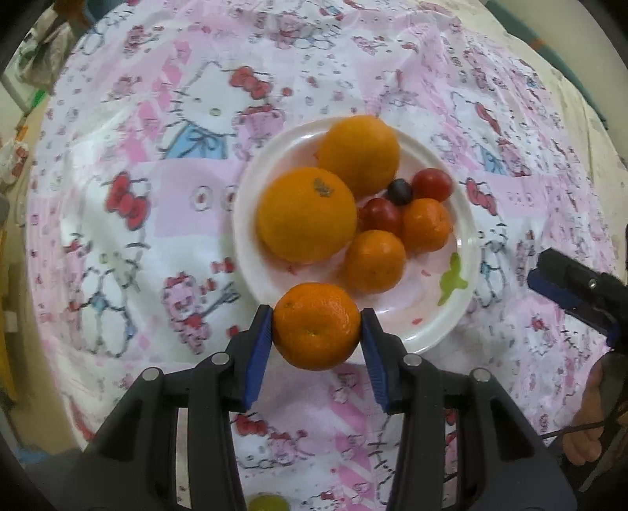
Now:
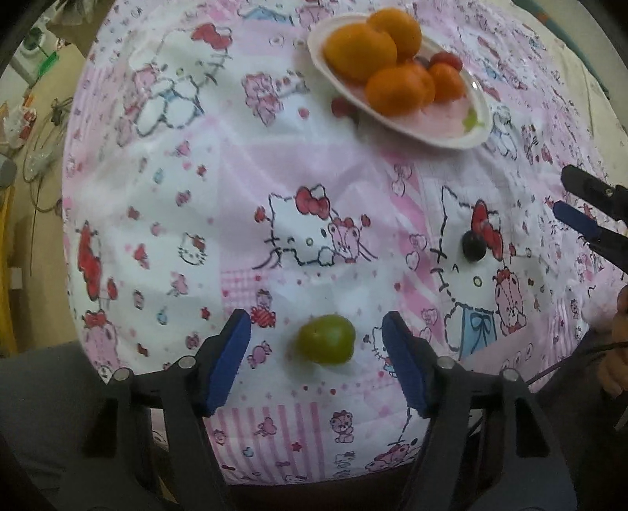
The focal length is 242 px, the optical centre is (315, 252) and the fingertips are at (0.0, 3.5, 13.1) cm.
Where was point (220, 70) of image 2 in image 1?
[138, 271]
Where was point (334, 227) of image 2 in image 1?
[273, 440]
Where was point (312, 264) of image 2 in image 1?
[254, 468]
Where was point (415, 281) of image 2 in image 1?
[350, 465]
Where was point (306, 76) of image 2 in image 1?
[235, 268]
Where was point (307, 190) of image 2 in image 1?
[244, 416]
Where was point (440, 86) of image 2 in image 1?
[419, 237]
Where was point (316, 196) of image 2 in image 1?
[253, 420]
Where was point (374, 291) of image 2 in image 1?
[311, 476]
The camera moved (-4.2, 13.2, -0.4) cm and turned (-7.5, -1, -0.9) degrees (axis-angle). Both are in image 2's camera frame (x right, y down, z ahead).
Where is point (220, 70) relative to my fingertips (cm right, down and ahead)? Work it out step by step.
Same point in image 1: (138, 271)
Lens distortion: too large to triangulate
Depth ~ 13.7 cm
Right of the camera ~ -7.3 cm
Down from the camera ~ -14.0 cm
Offset = (right, down, depth) - fingertips = (-7.3, -14.0, 13.7) - (0.0, 3.5, 13.1) = (-7.3, -17.5, 0.6) cm
Between the fingers? no
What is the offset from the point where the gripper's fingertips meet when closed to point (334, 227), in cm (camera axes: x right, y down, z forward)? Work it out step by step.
Same point in image 1: (273, 440)
Lens distortion: too large to triangulate
Depth ~ 15.3 cm
Right of the camera = (x - centre x) * depth / focal length = (334 - 315) * 15.3 / 242 = 1.2 cm
Down from the camera = (y - centre y) * depth / focal length = (227 - 252) * 15.3 / 242 = -1.6 cm
Offset = (right, down, depth) - fingertips = (1.2, -1.6, 15.3) - (0.0, 3.5, 13.1) = (1.2, -5.1, 2.2) cm
Between the fingers? no
